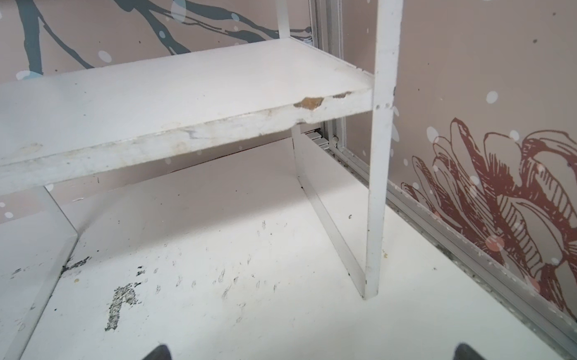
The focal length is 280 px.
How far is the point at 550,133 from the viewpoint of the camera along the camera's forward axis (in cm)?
20.3

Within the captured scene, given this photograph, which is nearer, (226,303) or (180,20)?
(226,303)

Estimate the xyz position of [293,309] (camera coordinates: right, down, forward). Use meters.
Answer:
(0.005, 0.102, 0.228)

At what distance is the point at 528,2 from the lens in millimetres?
196

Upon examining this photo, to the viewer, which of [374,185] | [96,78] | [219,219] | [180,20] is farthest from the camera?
[180,20]

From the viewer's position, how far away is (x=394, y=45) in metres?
0.126

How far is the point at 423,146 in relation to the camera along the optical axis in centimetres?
33.8

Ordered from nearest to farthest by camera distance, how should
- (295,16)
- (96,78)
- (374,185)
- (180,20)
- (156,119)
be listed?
(156,119), (374,185), (96,78), (180,20), (295,16)

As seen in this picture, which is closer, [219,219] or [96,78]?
[96,78]

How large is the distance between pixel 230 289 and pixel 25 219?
0.338m

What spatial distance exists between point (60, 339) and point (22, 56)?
1.082 ft

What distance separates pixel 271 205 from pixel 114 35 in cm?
29.7

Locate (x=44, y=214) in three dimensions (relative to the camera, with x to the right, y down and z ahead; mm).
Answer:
(-327, 46, 407)

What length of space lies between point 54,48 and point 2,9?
0.166 feet

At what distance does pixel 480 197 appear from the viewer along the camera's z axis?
0.917 feet

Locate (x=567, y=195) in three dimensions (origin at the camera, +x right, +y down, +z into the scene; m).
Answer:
(0.223, 0.012, 0.202)

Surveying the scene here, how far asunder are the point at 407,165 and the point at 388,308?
8.56 inches

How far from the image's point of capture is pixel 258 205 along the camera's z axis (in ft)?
1.156

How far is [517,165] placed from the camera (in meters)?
0.233

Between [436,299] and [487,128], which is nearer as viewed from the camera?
[436,299]

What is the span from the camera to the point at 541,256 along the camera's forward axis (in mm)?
234

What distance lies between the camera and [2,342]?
249 mm

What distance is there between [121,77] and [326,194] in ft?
0.753
